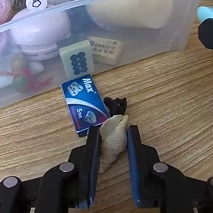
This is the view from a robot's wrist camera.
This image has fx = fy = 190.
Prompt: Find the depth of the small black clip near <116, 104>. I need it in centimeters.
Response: 13.9 centimeters

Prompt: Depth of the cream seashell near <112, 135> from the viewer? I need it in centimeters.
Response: 11.9 centimeters

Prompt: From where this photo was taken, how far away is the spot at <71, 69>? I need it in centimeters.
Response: 14.6 centimeters

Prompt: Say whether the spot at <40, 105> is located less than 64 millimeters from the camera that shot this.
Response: nope

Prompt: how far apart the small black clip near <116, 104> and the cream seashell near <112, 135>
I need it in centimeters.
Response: 2.9 centimeters

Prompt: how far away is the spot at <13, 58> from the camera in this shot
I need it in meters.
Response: 0.113 meters

